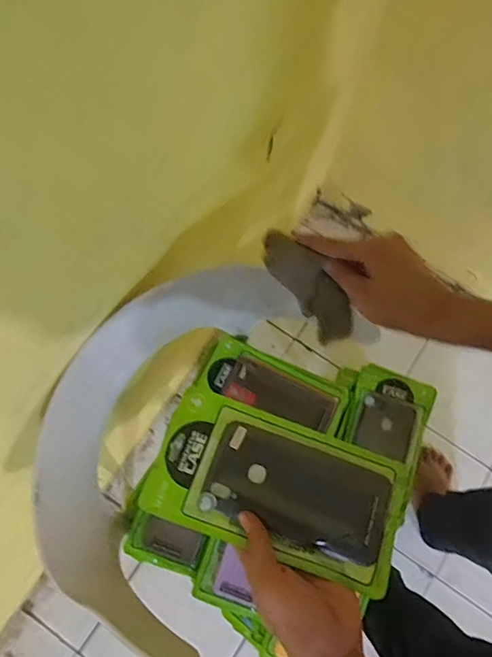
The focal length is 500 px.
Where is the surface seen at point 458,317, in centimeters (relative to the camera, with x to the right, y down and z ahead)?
(17.6, -0.9, 41.1)

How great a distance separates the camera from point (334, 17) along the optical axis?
31.84 inches

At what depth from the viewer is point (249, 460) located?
0.430 metres

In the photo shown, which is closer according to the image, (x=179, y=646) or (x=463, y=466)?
(x=179, y=646)

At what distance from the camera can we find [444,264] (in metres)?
1.293

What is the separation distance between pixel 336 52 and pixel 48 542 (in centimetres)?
86.5

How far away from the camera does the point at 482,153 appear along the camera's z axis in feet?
3.007

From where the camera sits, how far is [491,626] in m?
1.116

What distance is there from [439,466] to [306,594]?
0.929 meters

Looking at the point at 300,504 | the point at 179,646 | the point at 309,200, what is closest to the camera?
the point at 300,504

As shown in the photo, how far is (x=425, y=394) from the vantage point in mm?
759

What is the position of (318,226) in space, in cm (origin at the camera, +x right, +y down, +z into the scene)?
(20.5, -28.7, 140.5)

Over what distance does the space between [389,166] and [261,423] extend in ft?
2.675

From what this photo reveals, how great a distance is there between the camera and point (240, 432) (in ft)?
1.437

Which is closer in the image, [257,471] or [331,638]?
[331,638]

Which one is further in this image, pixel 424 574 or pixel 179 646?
pixel 424 574

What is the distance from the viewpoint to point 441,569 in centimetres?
116.9

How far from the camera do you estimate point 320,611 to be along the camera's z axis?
36.4 cm

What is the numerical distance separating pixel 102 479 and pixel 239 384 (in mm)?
628

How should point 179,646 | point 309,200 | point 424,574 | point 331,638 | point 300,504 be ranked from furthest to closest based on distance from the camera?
point 309,200 > point 424,574 > point 179,646 > point 300,504 > point 331,638

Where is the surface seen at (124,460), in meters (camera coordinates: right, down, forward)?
(-0.296, 0.322, 1.211)

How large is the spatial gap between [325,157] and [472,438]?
78.9cm

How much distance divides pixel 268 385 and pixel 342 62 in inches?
23.06
